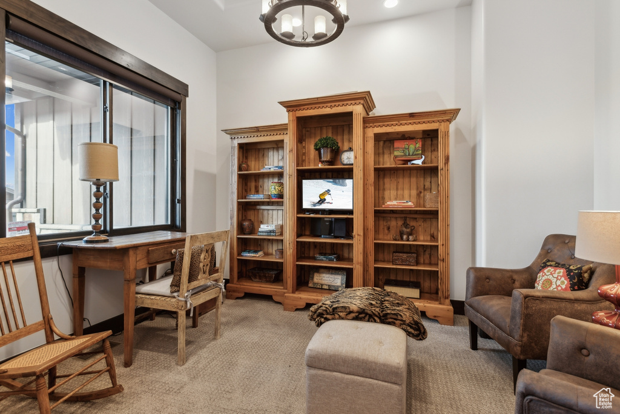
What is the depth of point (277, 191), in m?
3.527
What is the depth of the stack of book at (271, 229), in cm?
352.5
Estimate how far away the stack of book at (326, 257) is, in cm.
330.7
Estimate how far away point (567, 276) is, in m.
1.955
